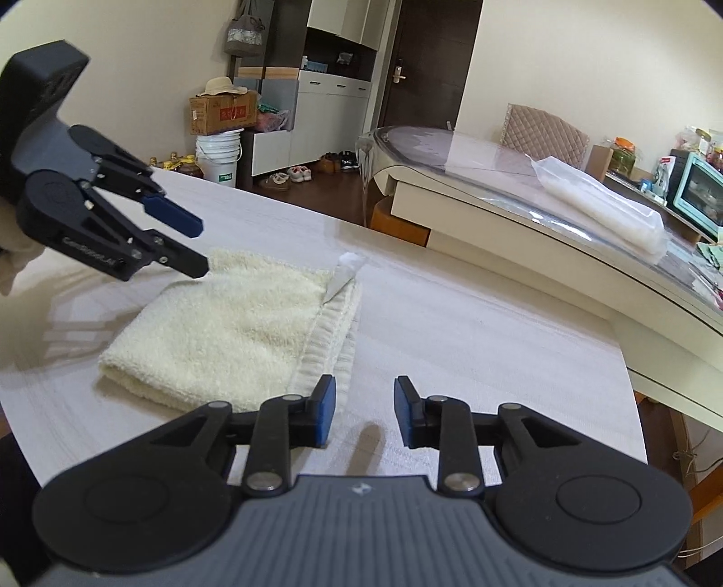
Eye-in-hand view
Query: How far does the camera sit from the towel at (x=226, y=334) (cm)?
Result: The depth is 19.2 centimeters.
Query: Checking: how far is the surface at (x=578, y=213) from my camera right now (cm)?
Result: Close to 32.1 centimeters.
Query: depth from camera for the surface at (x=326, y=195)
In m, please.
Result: That's 2.359 meters.
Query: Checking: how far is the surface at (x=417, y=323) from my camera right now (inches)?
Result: About 10.3 inches.
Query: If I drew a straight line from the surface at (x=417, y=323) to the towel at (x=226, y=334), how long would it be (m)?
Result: The distance is about 0.144 meters.
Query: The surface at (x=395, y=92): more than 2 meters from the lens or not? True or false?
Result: true
